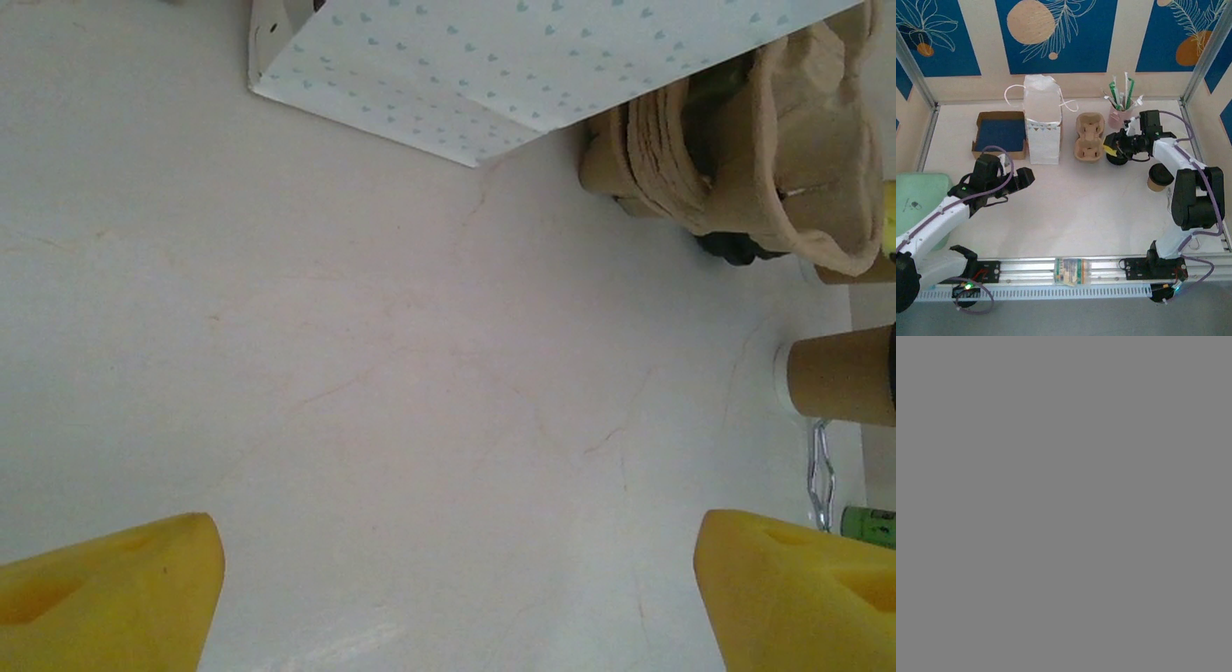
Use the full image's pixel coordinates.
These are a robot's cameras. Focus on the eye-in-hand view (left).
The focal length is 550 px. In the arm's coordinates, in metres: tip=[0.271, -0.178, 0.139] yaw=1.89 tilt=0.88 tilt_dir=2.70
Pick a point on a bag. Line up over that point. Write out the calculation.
Bag: pixel (532, 63)
Going straight down, the gripper lands at: (225, 479)
Error right in the image ≈ 0.065 m
Error up in the image ≈ 0.136 m
Image right, in the arm's axes = (cos(yaw), sin(yaw)) = (cos(1.89), sin(1.89)) = (-0.314, 0.949)
Image up, in the arm's axes = (-sin(yaw), cos(yaw)) = (-0.949, -0.314)
Move = error right * image right + error up * image up = 0.065 * (-0.314, 0.949) + 0.136 * (-0.949, -0.314) = (-0.149, 0.019) m
New position = tip + move = (0.271, -0.178) + (-0.149, 0.019) = (0.122, -0.159) m
Distance to move = sqrt((-0.149)^2 + 0.019^2) = 0.150 m
Lined up before moving (within 0.02 m)? 0.150 >= 0.02, so no
